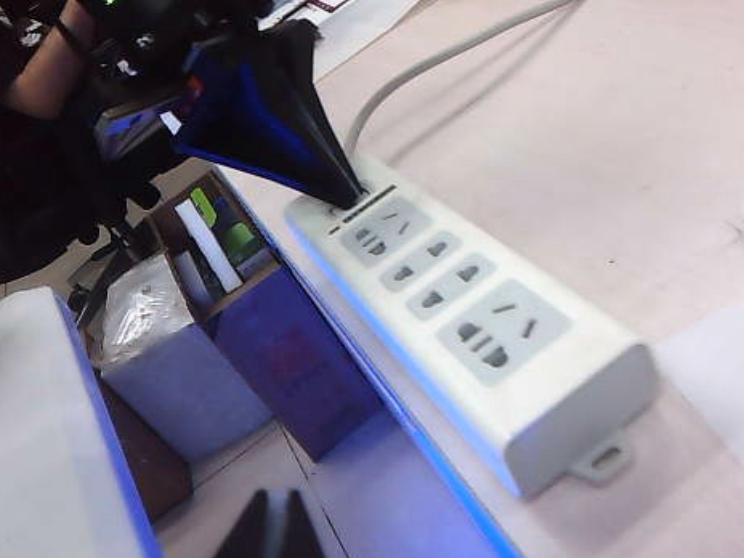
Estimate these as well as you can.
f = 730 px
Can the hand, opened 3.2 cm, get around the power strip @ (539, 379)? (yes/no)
No
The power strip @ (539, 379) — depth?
Around 21.3 cm
